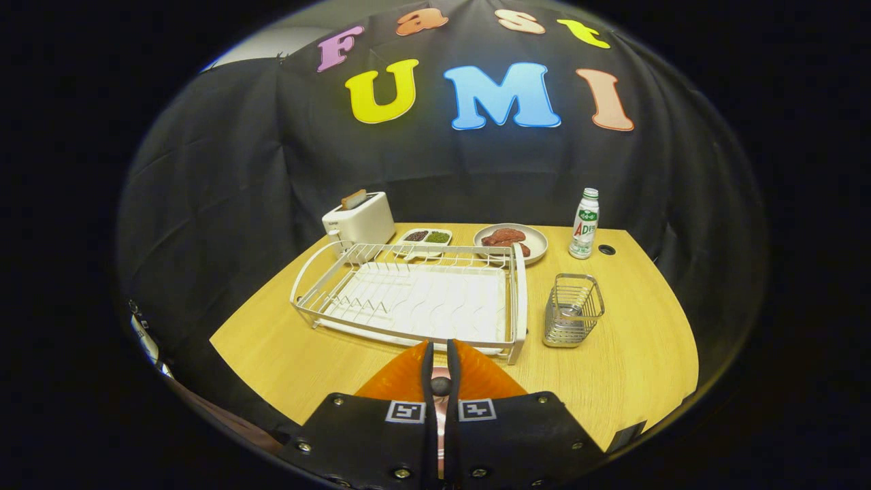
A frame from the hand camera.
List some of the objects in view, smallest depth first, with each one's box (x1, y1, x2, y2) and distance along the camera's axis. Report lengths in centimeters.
metal wire basket: [544, 274, 605, 347], 32.8 cm
white divided tray: [317, 263, 506, 346], 40.5 cm
white and green bottle: [569, 188, 599, 259], 42.7 cm
white dish rack: [290, 244, 527, 365], 44.7 cm
white round plate: [474, 223, 548, 265], 56.2 cm
white toaster: [322, 192, 396, 263], 58.7 cm
brown meat: [482, 228, 526, 246], 60.7 cm

